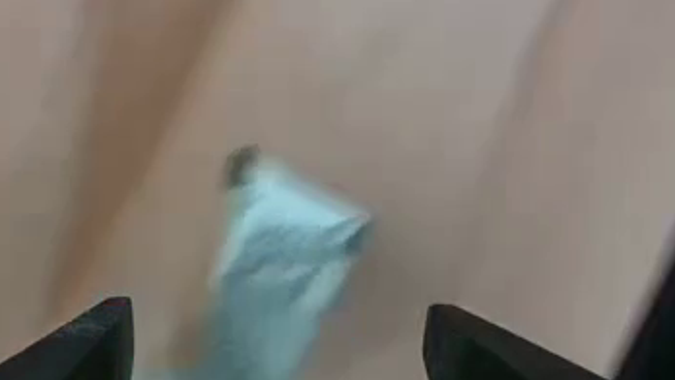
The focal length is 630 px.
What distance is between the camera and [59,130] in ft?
0.354

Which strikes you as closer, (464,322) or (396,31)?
(464,322)

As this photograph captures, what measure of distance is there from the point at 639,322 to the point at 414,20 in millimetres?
95

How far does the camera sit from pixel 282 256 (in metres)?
0.128

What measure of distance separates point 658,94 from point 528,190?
0.038 m

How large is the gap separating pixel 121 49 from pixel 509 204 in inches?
3.51

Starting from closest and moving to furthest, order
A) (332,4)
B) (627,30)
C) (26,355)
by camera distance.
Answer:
(26,355) < (332,4) < (627,30)

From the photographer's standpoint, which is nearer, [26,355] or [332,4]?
[26,355]

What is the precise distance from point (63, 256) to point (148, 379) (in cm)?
3.1

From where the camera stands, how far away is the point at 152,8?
0.111 metres

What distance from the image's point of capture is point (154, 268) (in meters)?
0.119

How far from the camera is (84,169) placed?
0.364ft

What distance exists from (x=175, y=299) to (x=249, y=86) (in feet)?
0.145

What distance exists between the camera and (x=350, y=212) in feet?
0.435

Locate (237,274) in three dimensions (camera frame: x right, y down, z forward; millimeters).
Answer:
(-20, 17, 125)

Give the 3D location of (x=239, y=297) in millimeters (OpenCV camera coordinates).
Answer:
(-20, 22, 126)

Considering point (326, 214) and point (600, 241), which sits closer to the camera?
point (326, 214)

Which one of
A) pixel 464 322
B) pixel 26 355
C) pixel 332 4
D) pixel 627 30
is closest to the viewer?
pixel 26 355

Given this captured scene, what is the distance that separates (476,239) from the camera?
14.5 cm

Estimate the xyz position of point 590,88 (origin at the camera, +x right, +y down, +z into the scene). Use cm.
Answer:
(5.4, -2.2, 14.9)

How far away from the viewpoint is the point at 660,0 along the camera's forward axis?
152mm

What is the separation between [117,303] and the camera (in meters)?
0.101

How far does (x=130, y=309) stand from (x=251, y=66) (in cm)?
5.1
